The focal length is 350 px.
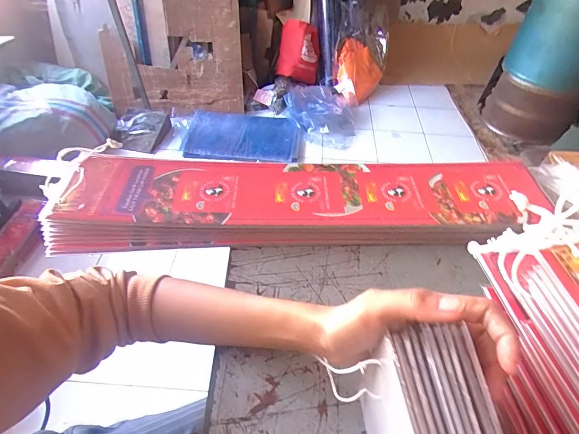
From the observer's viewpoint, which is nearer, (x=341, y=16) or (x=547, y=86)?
(x=547, y=86)

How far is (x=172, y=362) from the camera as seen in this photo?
1112 mm

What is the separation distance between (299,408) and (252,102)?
2.032 meters

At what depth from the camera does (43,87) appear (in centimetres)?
165.9

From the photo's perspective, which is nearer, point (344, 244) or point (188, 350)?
point (344, 244)

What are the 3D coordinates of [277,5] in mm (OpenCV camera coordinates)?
(-69, -1229, 2042)

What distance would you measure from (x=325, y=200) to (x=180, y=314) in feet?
0.663

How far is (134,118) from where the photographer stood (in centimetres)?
186.8

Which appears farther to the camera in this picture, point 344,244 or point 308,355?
point 344,244

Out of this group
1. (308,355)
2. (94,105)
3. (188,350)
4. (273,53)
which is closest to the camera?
(308,355)

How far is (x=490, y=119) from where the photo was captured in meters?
2.067

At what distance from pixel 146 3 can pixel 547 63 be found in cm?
203.2

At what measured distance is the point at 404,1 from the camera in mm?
2461

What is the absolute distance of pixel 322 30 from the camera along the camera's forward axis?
80.63 inches

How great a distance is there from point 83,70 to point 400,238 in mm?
2154

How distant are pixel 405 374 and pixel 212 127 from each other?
2007 millimetres

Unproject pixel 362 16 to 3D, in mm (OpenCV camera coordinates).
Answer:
(428, -1181, 2076)

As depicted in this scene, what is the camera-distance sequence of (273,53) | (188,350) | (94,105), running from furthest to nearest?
(273,53), (94,105), (188,350)

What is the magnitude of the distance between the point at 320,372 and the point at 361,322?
115 millimetres

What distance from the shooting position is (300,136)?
2061mm

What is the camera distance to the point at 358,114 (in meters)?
2.161

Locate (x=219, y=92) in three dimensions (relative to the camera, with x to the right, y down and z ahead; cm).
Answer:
(-40.3, -71.8, 202.8)

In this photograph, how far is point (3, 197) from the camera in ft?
4.879
